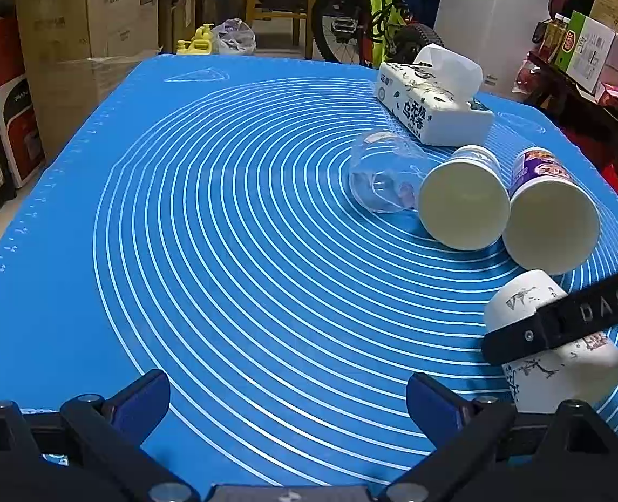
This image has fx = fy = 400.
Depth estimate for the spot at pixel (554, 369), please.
I'd estimate 15.5 centimeters.
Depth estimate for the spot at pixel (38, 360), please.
I'd estimate 18.2 centimeters.
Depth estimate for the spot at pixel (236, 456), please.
I'd estimate 16.8 centimeters.
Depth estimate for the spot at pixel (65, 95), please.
I'd estimate 86.2 centimeters.
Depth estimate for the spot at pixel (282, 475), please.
I'd estimate 16.4 centimeters.
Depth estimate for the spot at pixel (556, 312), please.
I'd estimate 13.4 centimeters.
